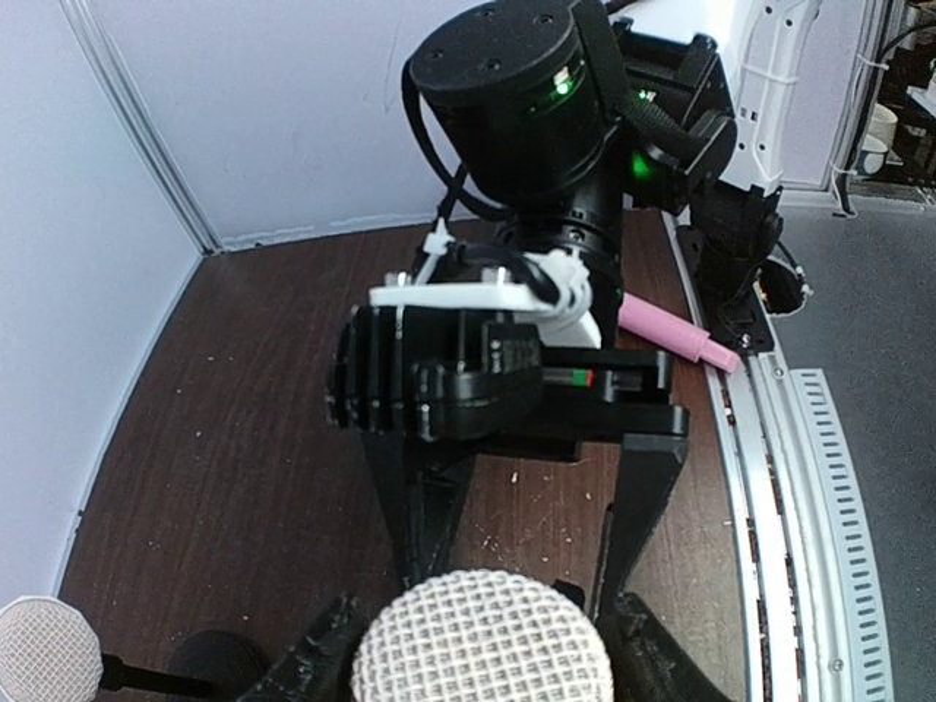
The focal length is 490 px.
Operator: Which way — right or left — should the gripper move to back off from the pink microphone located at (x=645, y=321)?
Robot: left
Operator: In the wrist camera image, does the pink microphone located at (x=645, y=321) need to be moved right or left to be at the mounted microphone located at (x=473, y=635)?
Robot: left
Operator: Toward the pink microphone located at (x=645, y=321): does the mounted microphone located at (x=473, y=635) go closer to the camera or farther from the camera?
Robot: farther
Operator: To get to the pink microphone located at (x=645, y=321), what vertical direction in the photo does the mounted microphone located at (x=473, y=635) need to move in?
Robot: up
